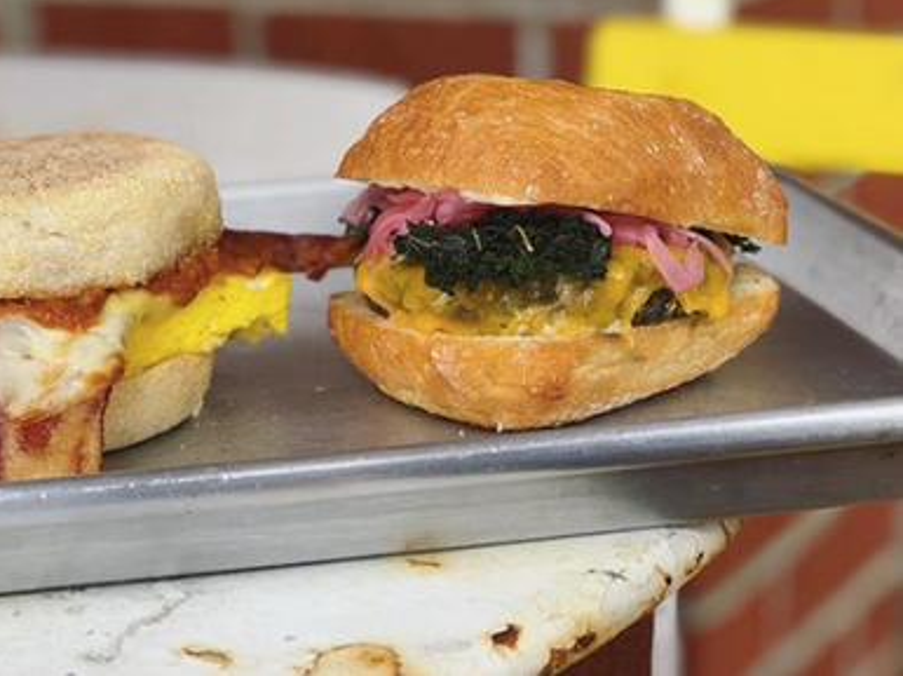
How much distance separates the camera from the brioche top bun near <573, 151>? Give it in inches. A rough figure will do. Format: JSON
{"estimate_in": 28}
please estimate depth for the brioche bottom bun near <545, 362>
Give it in inches. A rough figure will do. Format: JSON
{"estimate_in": 28}
How far is the surface at <113, 496> from where the picture was taken? Give it in inches. A rough figure will do. Format: JSON
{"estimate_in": 26}
Along the viewing direction, how far away is the surface at <437, 238>? Give it in inches. A rough figure will do. Format: JSON
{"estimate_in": 29}
